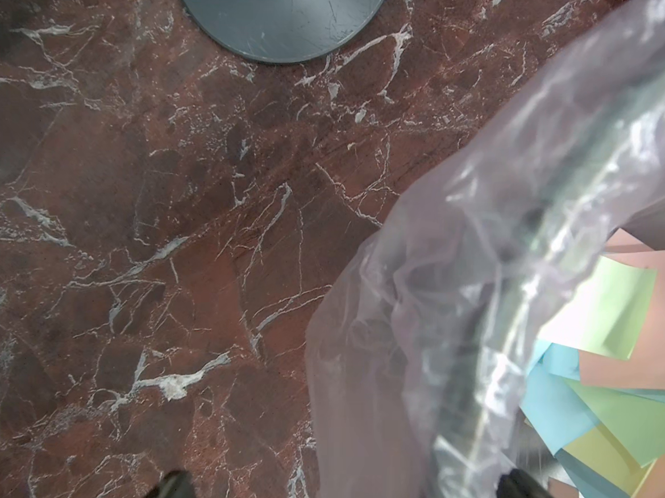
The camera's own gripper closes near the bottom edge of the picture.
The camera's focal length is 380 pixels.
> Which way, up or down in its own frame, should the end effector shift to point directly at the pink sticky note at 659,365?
down
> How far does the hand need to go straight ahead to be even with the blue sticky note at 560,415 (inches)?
4.3 inches
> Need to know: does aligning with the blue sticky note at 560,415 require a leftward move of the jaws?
no
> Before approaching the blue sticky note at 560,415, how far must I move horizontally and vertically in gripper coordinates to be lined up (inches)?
5.2 inches to the right; 3.8 inches down
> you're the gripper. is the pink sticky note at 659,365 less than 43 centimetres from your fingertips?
yes
